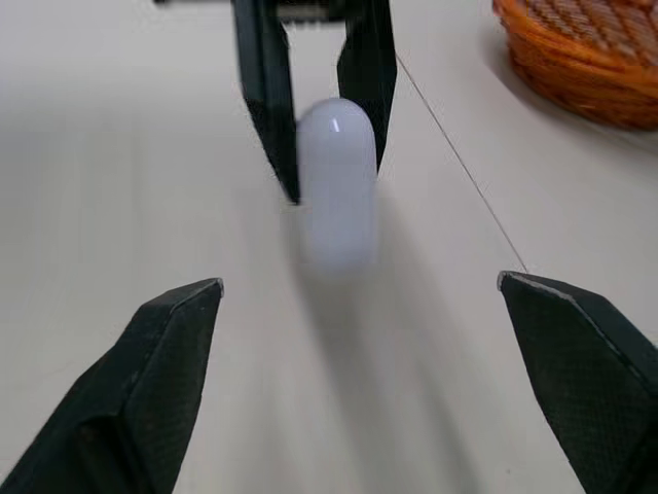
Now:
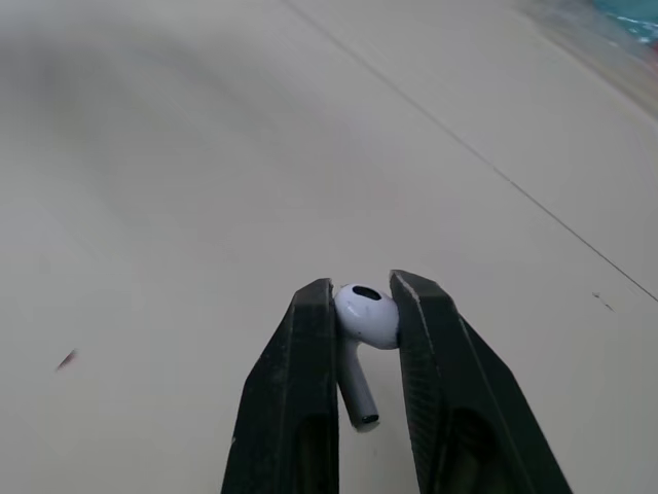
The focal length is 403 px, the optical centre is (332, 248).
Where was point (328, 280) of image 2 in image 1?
on the gripper
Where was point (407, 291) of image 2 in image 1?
on the gripper
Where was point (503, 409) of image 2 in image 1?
on the gripper
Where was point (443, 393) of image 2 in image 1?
on the gripper
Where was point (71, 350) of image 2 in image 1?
out of view
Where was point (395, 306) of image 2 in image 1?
on the gripper
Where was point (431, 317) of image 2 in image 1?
on the gripper
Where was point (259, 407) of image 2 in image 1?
on the gripper
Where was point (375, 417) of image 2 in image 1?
on the gripper
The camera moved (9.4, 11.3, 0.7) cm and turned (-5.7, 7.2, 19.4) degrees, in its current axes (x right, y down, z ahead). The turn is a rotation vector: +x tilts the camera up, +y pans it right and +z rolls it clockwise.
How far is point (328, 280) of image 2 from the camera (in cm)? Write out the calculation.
In image 1: it moves with the camera, so can't triangulate
Depth by eye ≈ 9.0 cm
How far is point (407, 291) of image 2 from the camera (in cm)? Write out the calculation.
In image 1: it moves with the camera, so can't triangulate
Depth by eye ≈ 8.3 cm
